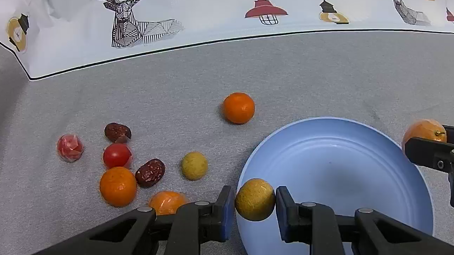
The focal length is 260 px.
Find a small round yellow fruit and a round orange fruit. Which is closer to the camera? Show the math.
Small round yellow fruit: at (255, 201), depth ≈ 13.8 cm
Round orange fruit: at (118, 185), depth ≈ 21.1 cm
Comparison: 13.8 < 21.1
Answer: small round yellow fruit
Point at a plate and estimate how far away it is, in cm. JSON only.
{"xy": [337, 163], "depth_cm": 27.1}
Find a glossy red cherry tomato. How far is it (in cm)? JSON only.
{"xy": [116, 154], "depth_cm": 23.0}
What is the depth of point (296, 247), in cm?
21.4
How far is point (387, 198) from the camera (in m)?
0.247
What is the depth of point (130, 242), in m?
0.068
